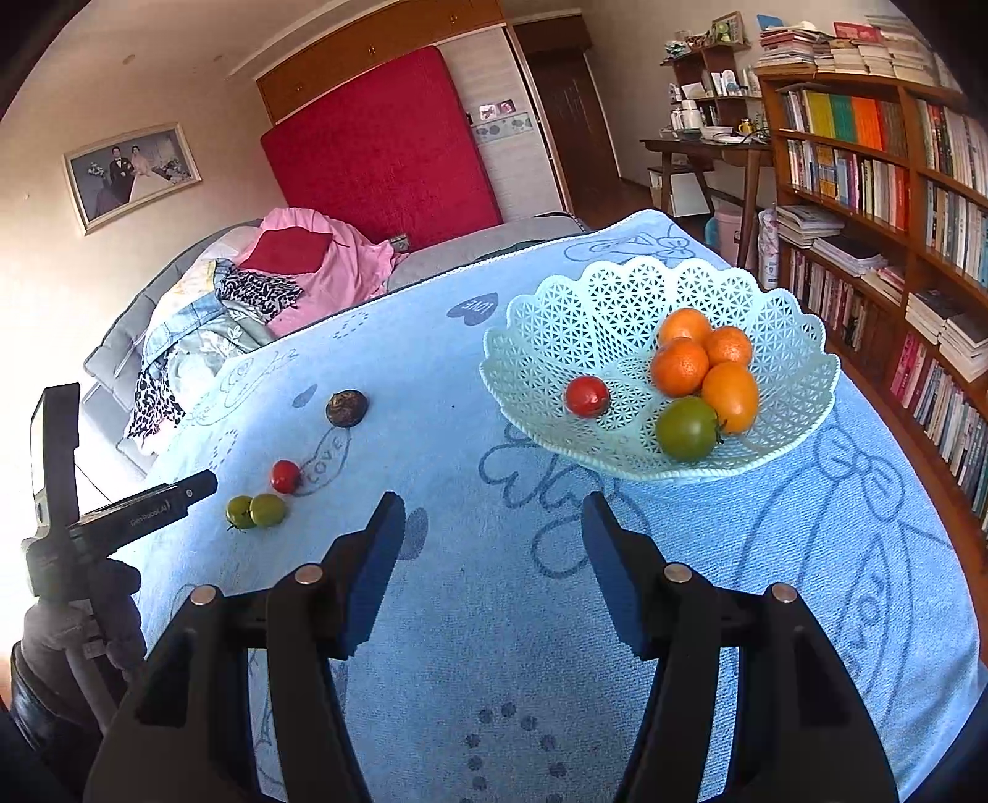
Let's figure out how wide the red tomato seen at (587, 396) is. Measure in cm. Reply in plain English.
That'd be about 2.9 cm.
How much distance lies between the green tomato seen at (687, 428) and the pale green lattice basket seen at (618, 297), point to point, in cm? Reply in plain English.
About 14.8 cm, straight-line.
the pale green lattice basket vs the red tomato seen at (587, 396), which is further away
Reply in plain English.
The pale green lattice basket.
